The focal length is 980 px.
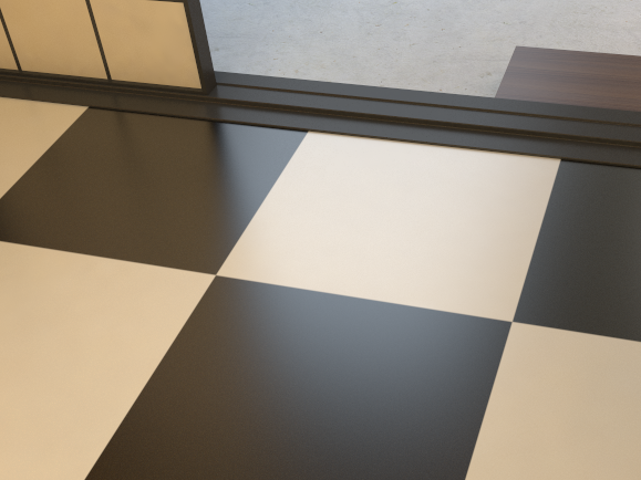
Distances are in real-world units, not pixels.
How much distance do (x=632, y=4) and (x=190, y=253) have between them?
1.86 m

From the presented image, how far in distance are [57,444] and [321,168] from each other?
973 mm

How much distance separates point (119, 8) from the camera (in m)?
2.70

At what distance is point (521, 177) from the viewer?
2342mm

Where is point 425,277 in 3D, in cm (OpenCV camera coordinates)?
(23, 8, 210)

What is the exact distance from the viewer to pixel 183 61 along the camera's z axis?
108 inches

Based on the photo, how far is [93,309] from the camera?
6.99 feet

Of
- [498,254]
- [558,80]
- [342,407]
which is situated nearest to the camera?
[342,407]

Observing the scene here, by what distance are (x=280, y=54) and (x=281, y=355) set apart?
1.52m

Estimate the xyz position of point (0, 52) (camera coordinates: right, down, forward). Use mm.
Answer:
(-932, -545, 2954)

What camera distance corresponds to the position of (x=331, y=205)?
2.34m

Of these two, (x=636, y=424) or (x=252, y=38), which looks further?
(x=252, y=38)

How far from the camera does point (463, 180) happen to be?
7.73ft

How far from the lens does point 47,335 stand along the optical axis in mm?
2081

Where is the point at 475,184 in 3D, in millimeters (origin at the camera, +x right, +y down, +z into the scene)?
(373, -134, 2342)

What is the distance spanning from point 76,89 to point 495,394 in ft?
5.44

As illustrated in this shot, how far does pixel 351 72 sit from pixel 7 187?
1.12 meters

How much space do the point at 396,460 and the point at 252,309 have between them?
52cm

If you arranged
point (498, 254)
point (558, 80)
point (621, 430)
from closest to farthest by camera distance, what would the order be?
point (621, 430) → point (498, 254) → point (558, 80)

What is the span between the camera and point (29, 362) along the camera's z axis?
2023 millimetres

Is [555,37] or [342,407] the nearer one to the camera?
[342,407]

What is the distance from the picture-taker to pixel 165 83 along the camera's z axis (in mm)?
2810

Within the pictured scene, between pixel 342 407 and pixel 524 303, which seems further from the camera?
pixel 524 303
